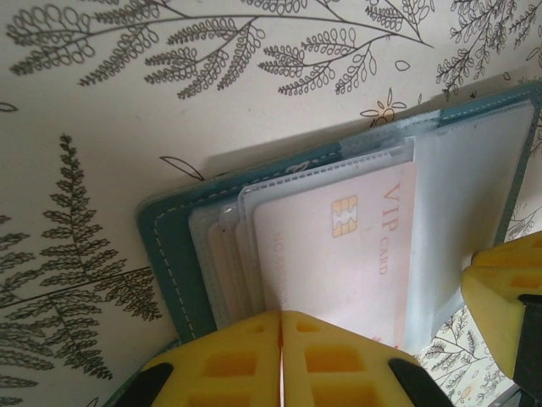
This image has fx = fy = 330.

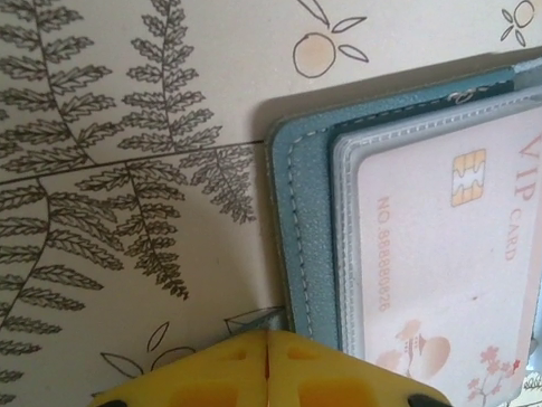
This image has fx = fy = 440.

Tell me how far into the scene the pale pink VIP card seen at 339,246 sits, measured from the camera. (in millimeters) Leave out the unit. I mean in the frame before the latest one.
98
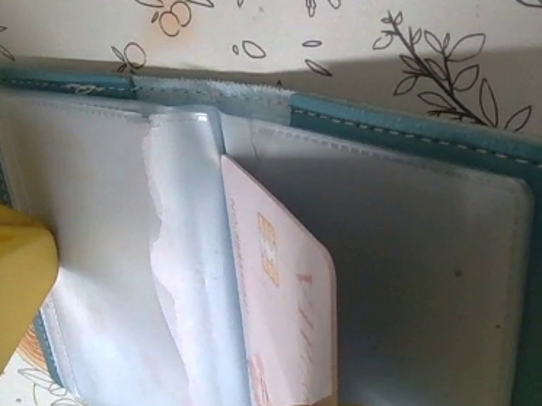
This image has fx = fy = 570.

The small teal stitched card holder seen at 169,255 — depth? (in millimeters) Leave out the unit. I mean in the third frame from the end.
81
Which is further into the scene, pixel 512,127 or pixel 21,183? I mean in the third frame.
pixel 21,183
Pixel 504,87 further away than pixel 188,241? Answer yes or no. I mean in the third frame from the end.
Yes
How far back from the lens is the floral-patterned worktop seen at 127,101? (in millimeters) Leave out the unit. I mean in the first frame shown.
68
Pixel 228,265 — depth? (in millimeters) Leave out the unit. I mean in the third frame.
130
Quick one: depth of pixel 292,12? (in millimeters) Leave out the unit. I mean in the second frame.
73
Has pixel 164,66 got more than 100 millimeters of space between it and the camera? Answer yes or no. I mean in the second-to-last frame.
No
